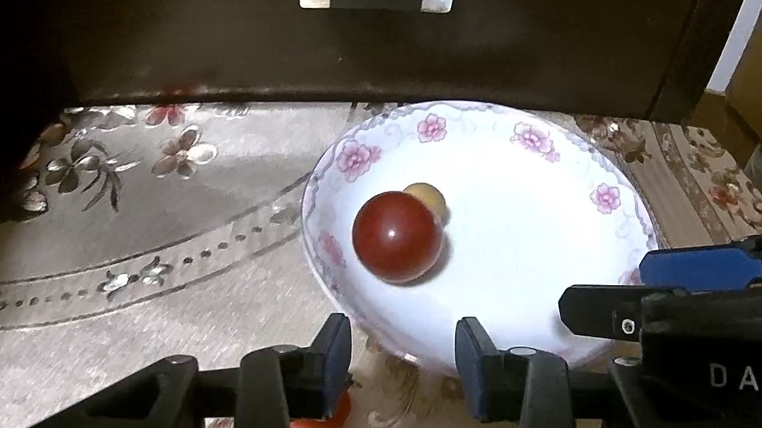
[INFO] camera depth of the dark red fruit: 21.1 centimeters.
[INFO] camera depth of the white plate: 26.5 centimeters.
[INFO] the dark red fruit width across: 4.2 centimeters.
